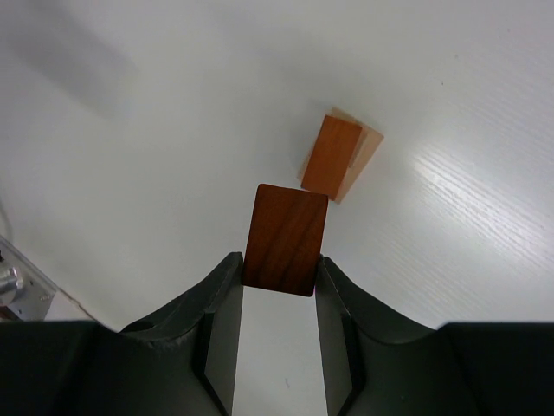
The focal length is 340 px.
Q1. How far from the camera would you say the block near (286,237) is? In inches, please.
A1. about 5.4 in

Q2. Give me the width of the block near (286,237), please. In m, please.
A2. about 0.029 m

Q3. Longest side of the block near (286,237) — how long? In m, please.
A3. about 0.041 m

